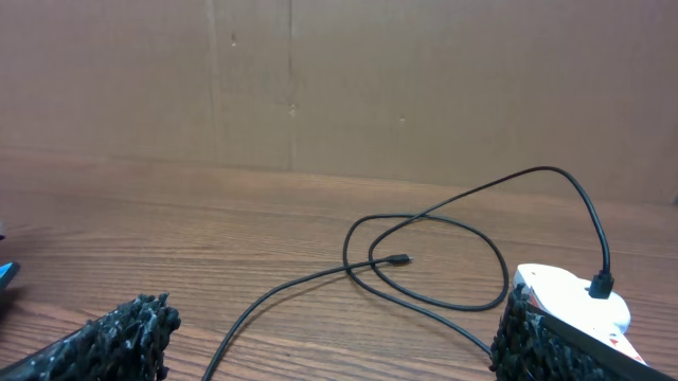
**what's the side-to-side gap from the fingers to the black plug seen at (604, 280)
In inches, please. Reply in plain English.**
Roughly 8.5 inches to the right for the black plug seen at (604, 280).

**Looking down the gripper's axis, how far ahead of the tips is the black plug seen at (604, 280)? In inches, please. Tell me briefly.**
5.8 inches in the pointing direction.

